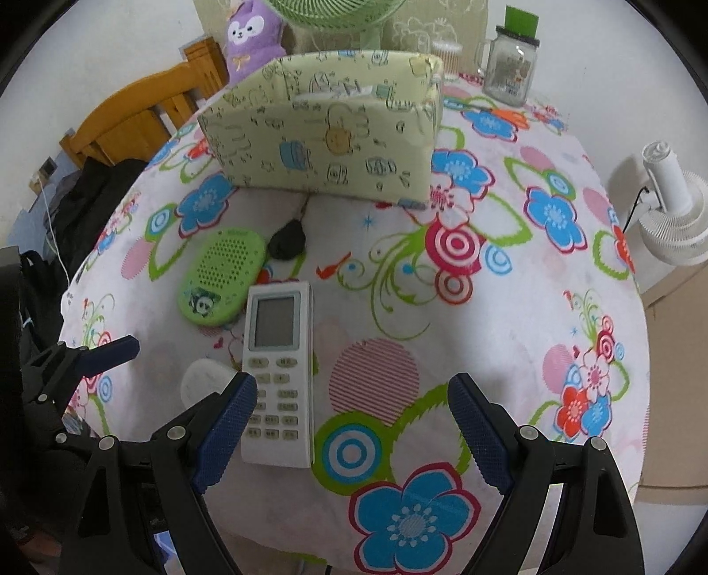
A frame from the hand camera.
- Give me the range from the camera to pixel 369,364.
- About 17.6 cm
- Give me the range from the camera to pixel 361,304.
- About 19.3 cm
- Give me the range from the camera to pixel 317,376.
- About 17.6 cm
